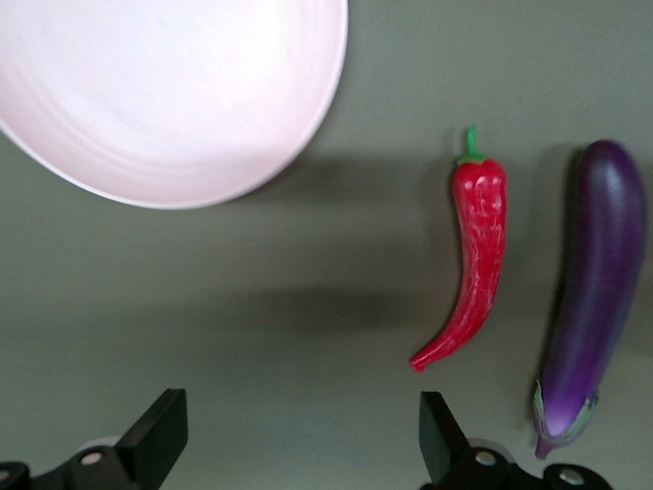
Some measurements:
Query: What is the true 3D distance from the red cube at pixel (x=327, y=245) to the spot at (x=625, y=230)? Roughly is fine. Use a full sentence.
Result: I don't see a red cube.
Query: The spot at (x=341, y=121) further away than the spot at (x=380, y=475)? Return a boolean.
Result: False
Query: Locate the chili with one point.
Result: (x=474, y=260)
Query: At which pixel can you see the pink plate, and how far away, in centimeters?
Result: (x=173, y=92), 22 cm
